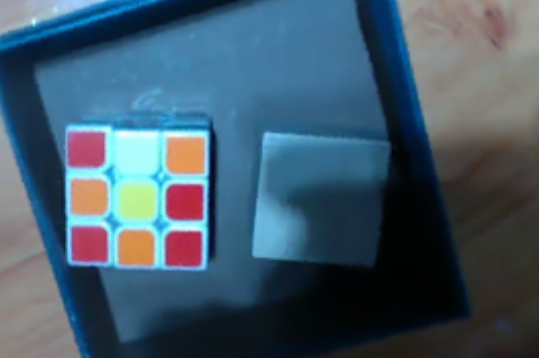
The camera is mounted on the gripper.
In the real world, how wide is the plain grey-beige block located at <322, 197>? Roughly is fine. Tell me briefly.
About 0.05 meters, judging by the image.
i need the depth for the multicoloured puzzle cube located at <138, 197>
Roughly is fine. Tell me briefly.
0.36 meters from the camera.
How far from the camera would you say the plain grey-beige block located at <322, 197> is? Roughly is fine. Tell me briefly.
Somewhere near 0.36 meters.
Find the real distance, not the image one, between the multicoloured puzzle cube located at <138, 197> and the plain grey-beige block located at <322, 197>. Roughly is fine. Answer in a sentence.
The distance is about 0.07 meters.
